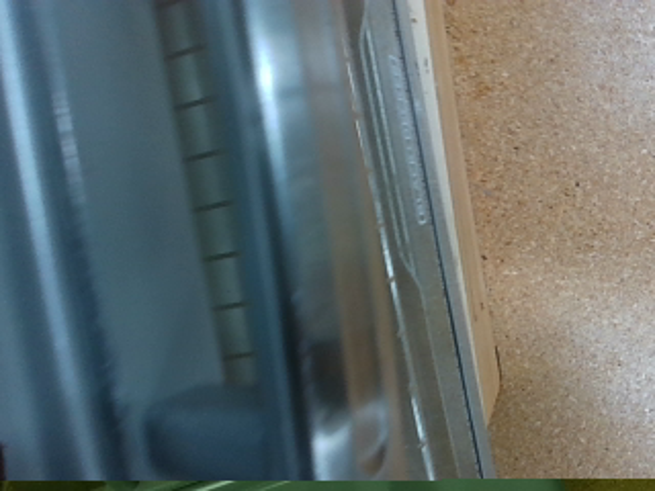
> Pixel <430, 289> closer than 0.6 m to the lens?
Yes.
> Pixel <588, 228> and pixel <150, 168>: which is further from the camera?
Pixel <588, 228> is further.
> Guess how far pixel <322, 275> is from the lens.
I'd estimate 0.082 m.
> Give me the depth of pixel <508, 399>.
About 0.326 m from the camera.
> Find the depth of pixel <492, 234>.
About 0.322 m from the camera.
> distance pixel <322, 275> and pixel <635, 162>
Roughly 0.262 m.
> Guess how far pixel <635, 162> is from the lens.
The camera is 0.297 m from pixel <635, 162>.
